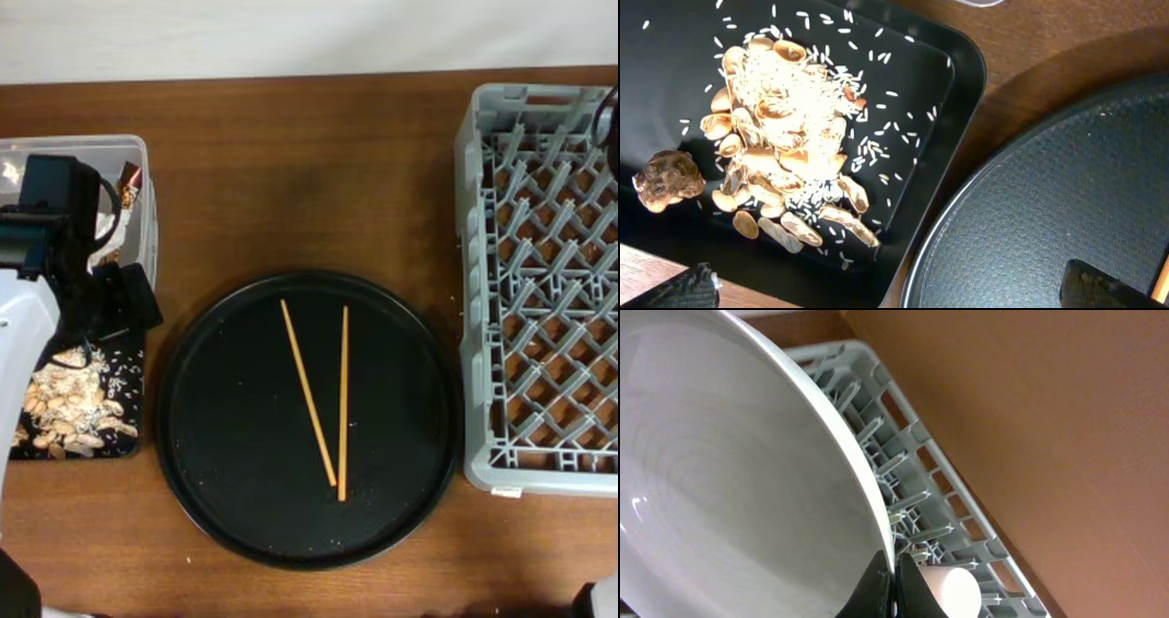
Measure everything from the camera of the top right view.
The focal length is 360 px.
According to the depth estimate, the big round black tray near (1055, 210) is 25 centimetres from the camera.
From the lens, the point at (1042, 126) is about 23 centimetres away.
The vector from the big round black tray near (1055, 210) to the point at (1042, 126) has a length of 6 centimetres.
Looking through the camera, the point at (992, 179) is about 24 centimetres away.
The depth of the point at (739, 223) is 25 centimetres.
